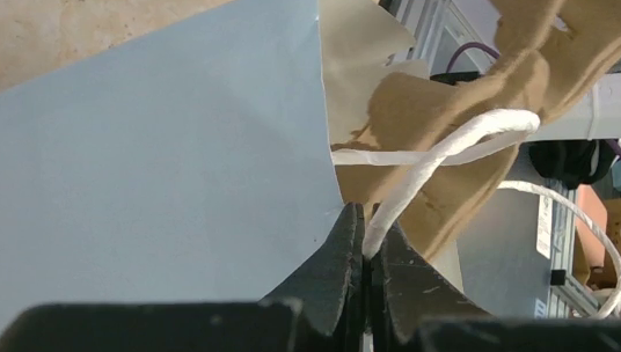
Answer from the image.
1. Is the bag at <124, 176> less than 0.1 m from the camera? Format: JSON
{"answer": false}
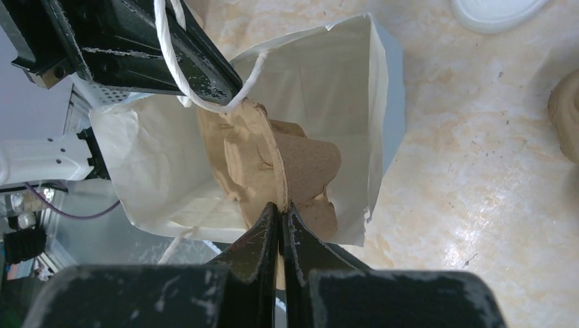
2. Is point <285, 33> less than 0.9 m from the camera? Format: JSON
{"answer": true}
